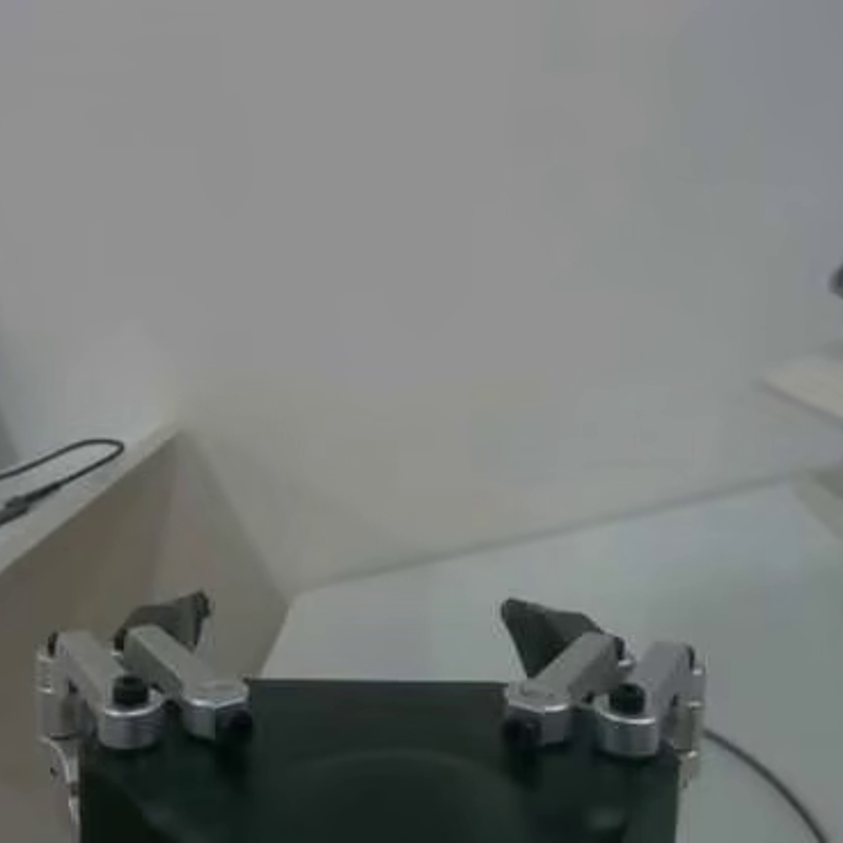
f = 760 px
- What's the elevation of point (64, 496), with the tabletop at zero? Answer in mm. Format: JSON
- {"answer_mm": 202}
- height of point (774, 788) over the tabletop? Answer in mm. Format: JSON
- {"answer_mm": 0}
